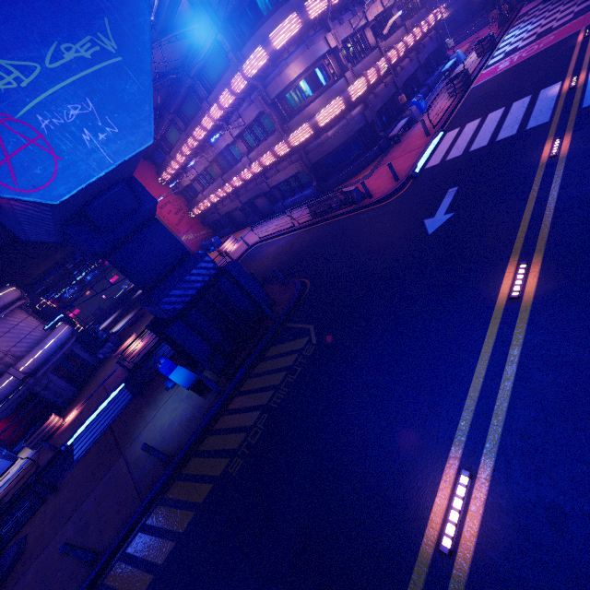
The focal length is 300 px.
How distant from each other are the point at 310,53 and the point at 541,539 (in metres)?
22.3

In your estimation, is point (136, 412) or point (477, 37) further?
point (477, 37)

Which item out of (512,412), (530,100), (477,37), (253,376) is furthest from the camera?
(477,37)

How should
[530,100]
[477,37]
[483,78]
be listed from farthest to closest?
[477,37] → [483,78] → [530,100]

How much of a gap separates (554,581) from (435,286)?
20.2 ft

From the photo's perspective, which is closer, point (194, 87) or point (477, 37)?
point (194, 87)

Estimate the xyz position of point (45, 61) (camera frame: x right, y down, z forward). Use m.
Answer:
(-5.98, -5.61, 7.08)

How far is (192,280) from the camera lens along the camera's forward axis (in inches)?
473

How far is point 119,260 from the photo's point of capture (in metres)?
10.7

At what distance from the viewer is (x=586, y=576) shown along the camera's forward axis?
3.45 metres

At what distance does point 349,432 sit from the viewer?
669cm

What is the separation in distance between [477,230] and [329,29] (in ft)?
54.8

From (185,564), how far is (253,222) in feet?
90.0

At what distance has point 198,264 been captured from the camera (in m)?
12.2

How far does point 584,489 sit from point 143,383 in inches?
723

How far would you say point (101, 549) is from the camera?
8.59 m

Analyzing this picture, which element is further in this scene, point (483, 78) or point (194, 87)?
point (194, 87)

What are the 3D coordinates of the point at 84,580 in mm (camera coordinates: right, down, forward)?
(-5802, 7858, 8125)

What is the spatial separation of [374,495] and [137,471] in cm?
898

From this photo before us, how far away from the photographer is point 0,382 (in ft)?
67.7

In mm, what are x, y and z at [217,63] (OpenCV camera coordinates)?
(-5314, -15817, 20125)

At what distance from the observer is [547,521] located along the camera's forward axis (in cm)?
395

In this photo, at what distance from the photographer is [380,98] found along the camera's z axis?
20875mm
